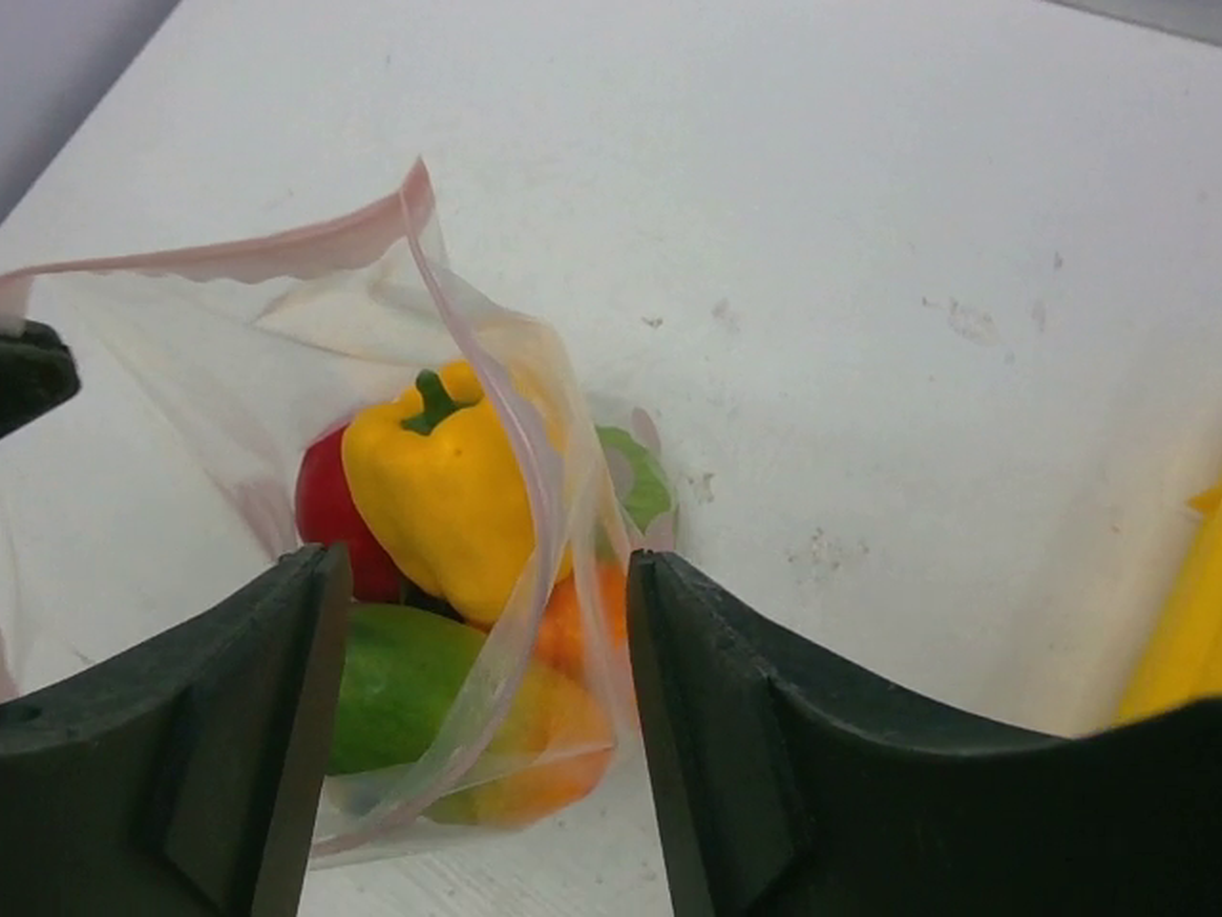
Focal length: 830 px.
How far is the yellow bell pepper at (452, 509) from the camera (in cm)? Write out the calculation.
Physical span: about 7.4 cm
Edge pixels: (393, 401), (505, 605)
Span in the image = sqrt((505 - 393)^2 + (605 - 401)^2) = 233 px
Distance = focal length * physical span / span in the image = 830 * 7.4 / 233 = 26.4 cm
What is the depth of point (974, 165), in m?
0.447
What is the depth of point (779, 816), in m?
0.073
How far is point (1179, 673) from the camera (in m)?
0.302
